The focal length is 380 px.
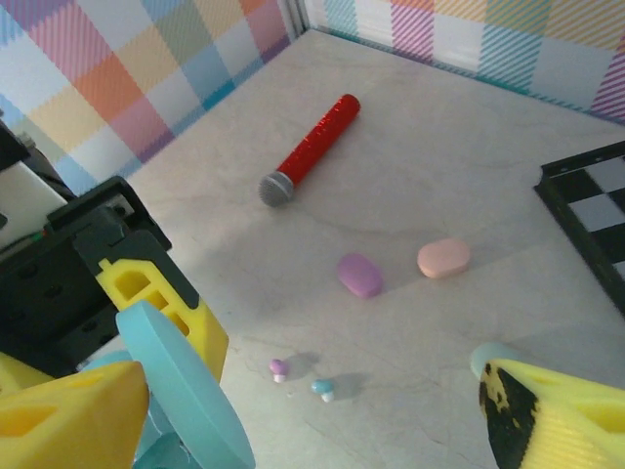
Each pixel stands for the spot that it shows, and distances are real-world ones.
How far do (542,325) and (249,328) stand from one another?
33.4 centimetres

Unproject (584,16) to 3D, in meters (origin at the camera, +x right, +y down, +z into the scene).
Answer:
(0.342, -0.271, 0.471)

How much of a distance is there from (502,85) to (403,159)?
0.724 ft

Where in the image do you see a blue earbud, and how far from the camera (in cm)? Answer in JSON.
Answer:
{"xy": [323, 389], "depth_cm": 41.4}

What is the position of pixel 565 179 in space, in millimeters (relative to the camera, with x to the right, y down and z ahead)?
(298, -65, 438)

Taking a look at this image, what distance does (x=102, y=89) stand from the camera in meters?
0.663

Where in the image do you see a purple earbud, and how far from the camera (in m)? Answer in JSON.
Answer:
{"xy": [279, 369], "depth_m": 0.437}

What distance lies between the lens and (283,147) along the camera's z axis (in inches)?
25.62

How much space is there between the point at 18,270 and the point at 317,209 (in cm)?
43.9

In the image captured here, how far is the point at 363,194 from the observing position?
1.817 feet

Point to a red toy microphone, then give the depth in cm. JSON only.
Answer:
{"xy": [308, 149], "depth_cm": 58.0}

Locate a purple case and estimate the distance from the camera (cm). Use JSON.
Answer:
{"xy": [359, 275], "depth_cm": 45.9}

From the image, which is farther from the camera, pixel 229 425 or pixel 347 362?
pixel 347 362

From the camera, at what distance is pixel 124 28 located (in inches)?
25.20

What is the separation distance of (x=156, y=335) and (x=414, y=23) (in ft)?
2.339

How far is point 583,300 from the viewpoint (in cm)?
40.5

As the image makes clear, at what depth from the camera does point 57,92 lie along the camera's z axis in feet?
2.031

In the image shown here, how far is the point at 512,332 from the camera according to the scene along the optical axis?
406mm

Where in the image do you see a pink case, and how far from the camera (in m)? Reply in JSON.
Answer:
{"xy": [444, 258], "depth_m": 0.444}

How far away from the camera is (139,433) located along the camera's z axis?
0.294 feet

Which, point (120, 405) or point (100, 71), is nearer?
point (120, 405)

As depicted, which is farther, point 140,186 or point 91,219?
point 140,186
